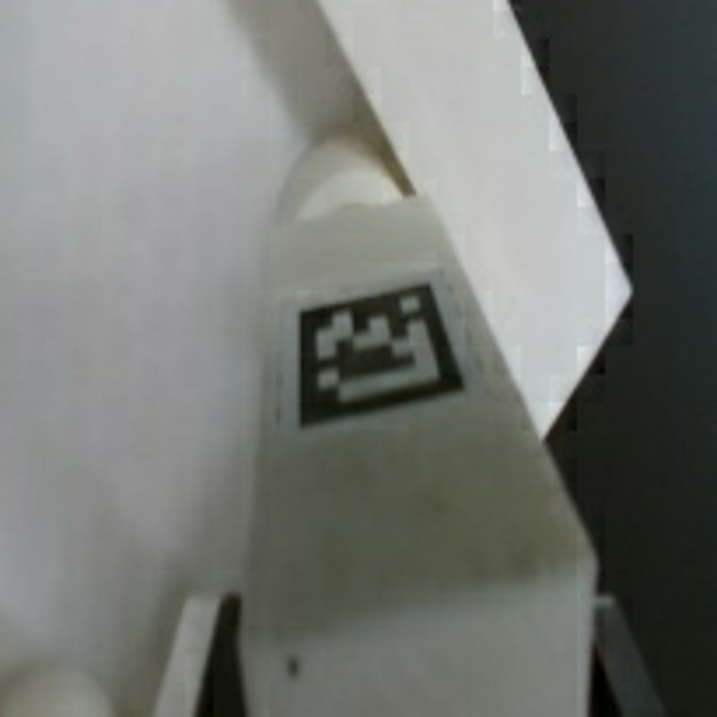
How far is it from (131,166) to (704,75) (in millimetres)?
151

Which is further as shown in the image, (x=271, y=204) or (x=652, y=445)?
(x=652, y=445)

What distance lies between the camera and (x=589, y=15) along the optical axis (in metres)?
0.142

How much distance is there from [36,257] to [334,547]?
0.106 metres

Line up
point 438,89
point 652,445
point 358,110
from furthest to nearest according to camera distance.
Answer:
point 652,445
point 358,110
point 438,89

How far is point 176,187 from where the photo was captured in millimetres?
136

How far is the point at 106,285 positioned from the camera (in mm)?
139

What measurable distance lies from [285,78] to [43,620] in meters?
0.109

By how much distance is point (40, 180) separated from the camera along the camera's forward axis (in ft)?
0.431

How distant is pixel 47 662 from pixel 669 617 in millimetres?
196

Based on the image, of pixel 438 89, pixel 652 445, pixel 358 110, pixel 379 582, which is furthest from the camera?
pixel 652 445

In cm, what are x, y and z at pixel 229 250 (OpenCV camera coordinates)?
(-3.3, -1.6, 14.1)

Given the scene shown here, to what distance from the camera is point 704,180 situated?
0.157 m

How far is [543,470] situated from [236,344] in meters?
0.098

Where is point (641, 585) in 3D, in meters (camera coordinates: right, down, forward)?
(0.093, 0.042, 0.184)

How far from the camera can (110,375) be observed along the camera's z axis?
14.4 cm

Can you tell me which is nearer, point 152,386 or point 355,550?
point 355,550

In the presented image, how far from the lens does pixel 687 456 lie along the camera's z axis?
176mm

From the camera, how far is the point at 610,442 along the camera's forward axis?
0.170 meters

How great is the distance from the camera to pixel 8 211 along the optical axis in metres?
0.132

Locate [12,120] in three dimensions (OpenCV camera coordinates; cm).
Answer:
(-8.0, -3.1, 12.8)

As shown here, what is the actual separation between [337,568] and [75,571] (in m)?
0.120

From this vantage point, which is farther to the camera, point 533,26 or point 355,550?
point 533,26
